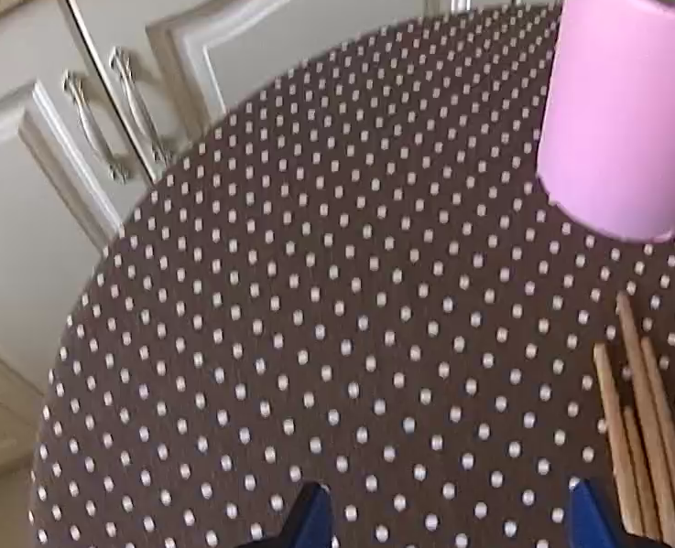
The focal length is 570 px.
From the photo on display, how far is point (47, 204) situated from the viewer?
1.783ft

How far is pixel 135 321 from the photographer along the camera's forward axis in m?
0.232

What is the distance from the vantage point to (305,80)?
307 millimetres

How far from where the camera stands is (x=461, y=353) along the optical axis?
0.655 ft

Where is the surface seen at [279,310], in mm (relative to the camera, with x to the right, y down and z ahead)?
(-23, 14, 223)

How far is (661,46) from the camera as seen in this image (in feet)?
0.467

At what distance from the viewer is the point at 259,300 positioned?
0.746ft

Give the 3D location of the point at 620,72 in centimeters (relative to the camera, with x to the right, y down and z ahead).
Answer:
(9.0, -7.0, 16.2)

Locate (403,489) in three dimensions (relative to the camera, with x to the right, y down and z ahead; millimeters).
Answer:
(21, 71, 175)

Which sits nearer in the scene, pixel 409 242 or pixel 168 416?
pixel 168 416

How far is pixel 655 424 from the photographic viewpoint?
0.547ft

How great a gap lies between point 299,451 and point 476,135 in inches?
6.70

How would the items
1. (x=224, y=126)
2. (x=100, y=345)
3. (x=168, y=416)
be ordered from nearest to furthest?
(x=168, y=416) → (x=100, y=345) → (x=224, y=126)

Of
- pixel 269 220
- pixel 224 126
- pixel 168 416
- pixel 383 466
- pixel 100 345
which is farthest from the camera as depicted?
pixel 224 126

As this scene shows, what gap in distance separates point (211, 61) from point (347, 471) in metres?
0.426

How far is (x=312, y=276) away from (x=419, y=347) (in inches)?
2.14

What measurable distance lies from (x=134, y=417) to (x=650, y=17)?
0.750 feet

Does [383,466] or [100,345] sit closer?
[383,466]

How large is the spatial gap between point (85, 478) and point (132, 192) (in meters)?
0.433

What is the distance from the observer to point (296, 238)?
24.2cm

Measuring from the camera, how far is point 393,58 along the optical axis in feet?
1.018

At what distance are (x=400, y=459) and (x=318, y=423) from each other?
3.2 centimetres

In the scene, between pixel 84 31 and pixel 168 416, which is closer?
pixel 168 416
